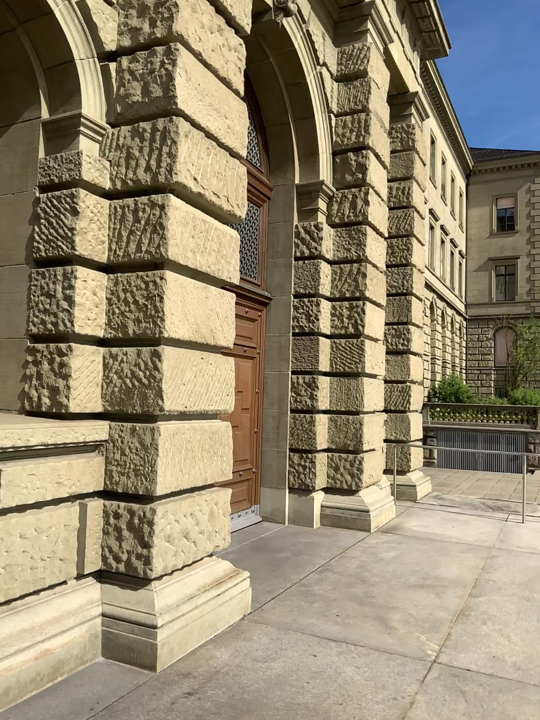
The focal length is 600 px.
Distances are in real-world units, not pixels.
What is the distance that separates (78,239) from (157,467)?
1.61 m

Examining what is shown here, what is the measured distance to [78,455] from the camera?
3.77 metres

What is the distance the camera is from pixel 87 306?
395cm

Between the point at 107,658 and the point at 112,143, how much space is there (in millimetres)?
3388

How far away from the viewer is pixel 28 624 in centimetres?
324

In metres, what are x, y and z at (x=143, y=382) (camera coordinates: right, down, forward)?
(-0.83, 0.20, 3.94)

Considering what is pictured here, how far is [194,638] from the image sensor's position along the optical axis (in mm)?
3893

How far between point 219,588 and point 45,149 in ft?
10.8

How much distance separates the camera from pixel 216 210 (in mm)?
4367

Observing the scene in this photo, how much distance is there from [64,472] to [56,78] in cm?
266

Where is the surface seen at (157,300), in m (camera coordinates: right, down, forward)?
(-0.74, -0.34, 3.95)

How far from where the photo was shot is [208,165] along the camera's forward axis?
14.1ft

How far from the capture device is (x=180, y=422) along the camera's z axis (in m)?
4.05

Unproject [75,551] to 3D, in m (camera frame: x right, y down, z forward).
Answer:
(-1.21, 1.24, 3.73)

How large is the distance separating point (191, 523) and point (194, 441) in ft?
1.92

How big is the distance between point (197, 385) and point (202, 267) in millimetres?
844

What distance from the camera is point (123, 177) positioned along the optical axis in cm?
411

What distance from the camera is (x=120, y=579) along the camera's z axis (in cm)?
389
